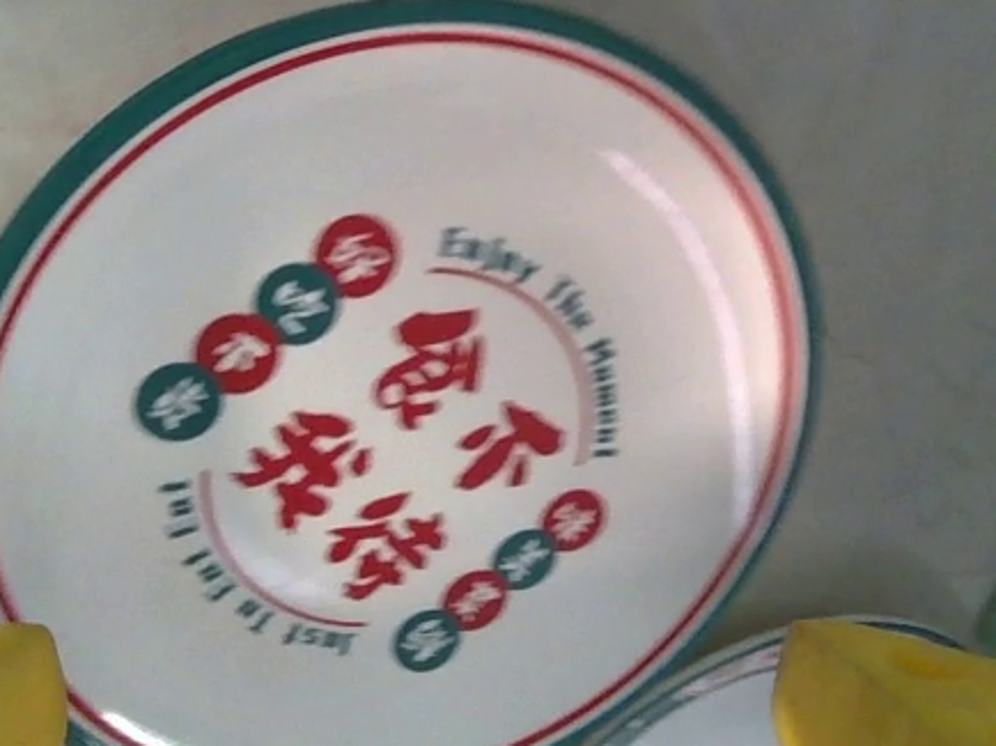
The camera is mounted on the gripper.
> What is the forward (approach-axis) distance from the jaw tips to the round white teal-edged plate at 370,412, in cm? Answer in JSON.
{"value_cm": 9}
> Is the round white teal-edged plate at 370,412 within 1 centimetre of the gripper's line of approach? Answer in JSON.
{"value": false}
